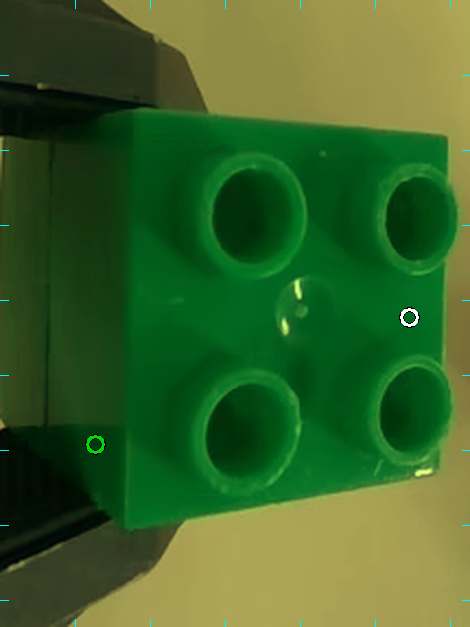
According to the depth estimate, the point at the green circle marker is 74 millimeters from the camera.
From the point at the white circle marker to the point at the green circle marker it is 31 millimeters.
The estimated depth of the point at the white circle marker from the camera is 82 millimeters.
